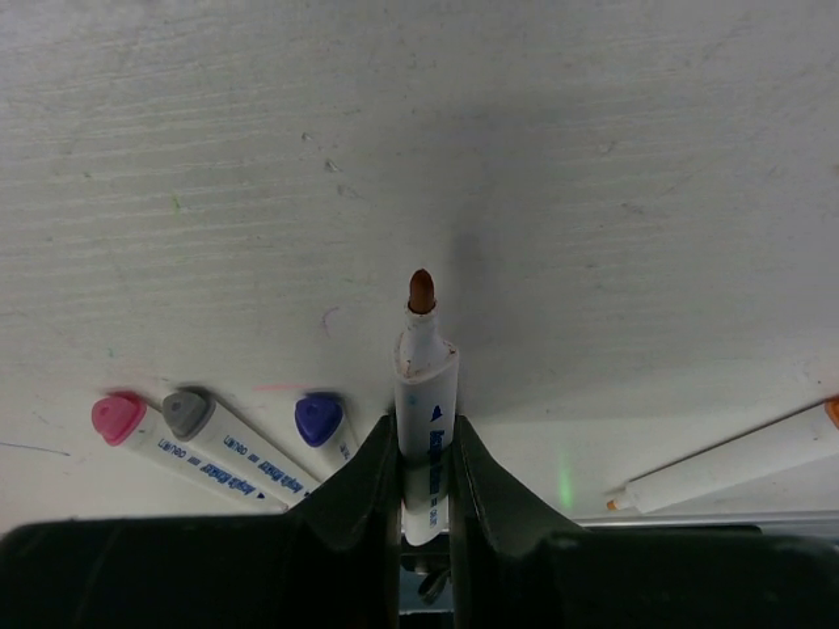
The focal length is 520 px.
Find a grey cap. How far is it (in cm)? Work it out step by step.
Pixel: (188, 409)
Opposite edges: (170, 394), (203, 427)
Apparent size = sqrt((203 - 170)^2 + (427 - 394)^2) = 47 px
True size ≈ 1.2 cm
Depth = focal length * true size / apparent size = 520 * 1.2 / 47 = 13.3 cm
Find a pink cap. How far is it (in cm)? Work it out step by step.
Pixel: (118, 413)
Opposite edges: (99, 432), (134, 397)
Apparent size = sqrt((134 - 99)^2 + (432 - 397)^2) = 49 px
True size ≈ 1.2 cm
Depth = focal length * true size / apparent size = 520 * 1.2 / 49 = 12.7 cm
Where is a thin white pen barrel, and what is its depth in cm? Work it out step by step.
Pixel: (805, 438)
Opposite edges: (725, 443), (740, 482)
Apparent size = sqrt((740 - 725)^2 + (482 - 443)^2) = 42 px
True size ≈ 1.3 cm
Depth = focal length * true size / apparent size = 520 * 1.3 / 42 = 16.1 cm
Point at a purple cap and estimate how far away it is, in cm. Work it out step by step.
Pixel: (319, 416)
Opposite edges: (319, 396), (319, 446)
Apparent size = 446 - 396 = 50 px
True size ≈ 1.3 cm
Depth = focal length * true size / apparent size = 520 * 1.3 / 50 = 13.5 cm
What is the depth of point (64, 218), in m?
0.083
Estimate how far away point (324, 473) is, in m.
0.191
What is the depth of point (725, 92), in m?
0.065
